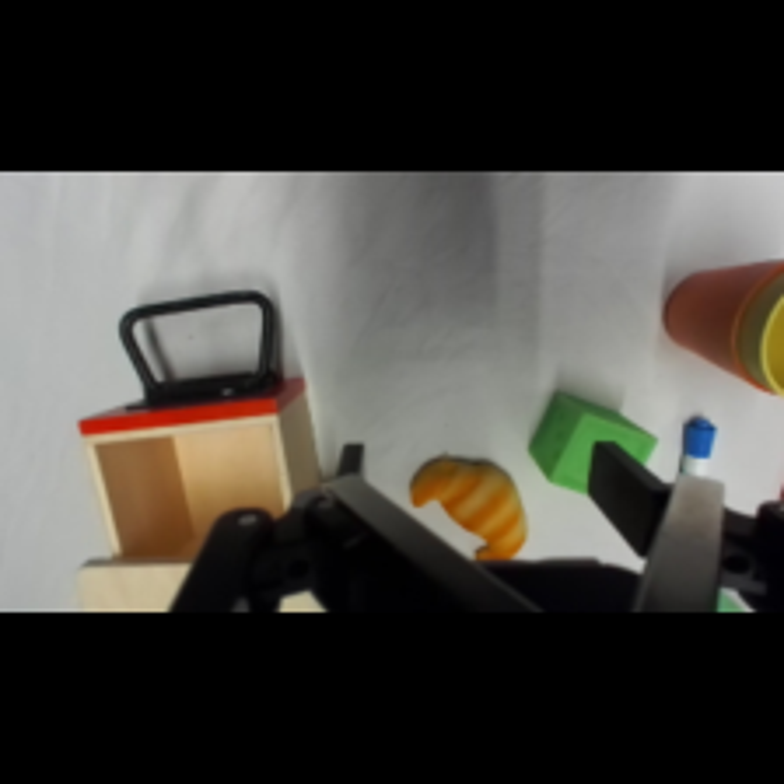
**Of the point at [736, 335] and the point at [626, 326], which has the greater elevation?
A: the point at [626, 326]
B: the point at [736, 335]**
B

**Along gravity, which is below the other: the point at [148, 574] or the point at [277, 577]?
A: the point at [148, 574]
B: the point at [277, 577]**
A

